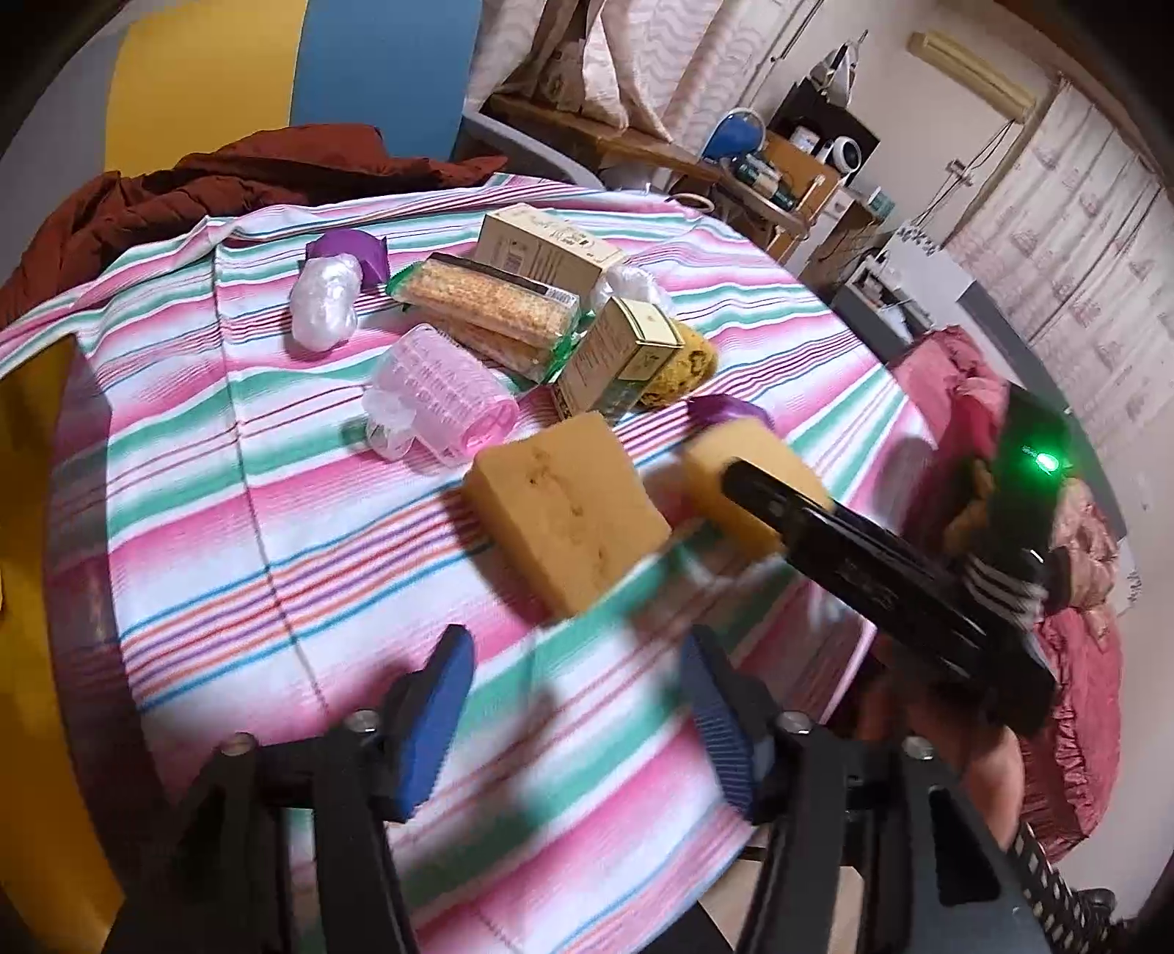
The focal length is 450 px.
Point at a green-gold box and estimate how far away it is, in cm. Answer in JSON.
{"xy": [624, 351], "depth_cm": 19.2}
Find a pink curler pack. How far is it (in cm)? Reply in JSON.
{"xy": [431, 397], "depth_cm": 18.3}
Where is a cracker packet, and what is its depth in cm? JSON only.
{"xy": [483, 299], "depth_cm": 22.1}
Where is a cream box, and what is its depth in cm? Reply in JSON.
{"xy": [543, 241], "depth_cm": 26.7}
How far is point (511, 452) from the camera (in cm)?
17.0
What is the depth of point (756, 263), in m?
0.57
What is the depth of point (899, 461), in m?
0.39
